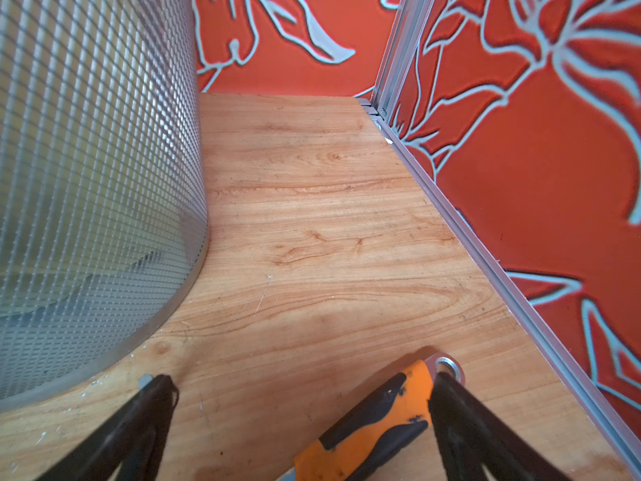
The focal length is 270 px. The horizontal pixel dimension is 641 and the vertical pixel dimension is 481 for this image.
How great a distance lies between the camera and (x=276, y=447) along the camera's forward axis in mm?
146

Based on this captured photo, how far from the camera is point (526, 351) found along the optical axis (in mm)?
228

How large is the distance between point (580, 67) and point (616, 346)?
21.0cm

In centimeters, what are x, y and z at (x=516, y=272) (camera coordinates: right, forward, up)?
(20.4, 29.8, -3.1)

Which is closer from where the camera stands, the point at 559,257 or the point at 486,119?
the point at 559,257

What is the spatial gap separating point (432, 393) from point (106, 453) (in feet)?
0.323

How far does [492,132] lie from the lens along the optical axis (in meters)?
0.309

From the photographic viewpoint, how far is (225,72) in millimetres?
391

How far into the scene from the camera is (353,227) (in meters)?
0.267

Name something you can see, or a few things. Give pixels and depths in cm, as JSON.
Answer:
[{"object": "orange handle", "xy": [417, 395], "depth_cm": 16.8}]

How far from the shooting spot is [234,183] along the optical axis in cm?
26.9

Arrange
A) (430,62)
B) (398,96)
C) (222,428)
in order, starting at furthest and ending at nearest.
(398,96) > (430,62) > (222,428)

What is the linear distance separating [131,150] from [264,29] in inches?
13.89

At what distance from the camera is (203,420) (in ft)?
0.477

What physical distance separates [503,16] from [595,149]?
162 millimetres

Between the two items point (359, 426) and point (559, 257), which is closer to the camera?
point (359, 426)

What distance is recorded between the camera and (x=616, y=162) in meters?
0.216

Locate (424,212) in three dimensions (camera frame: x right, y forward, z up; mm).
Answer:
(115, 310, 30)
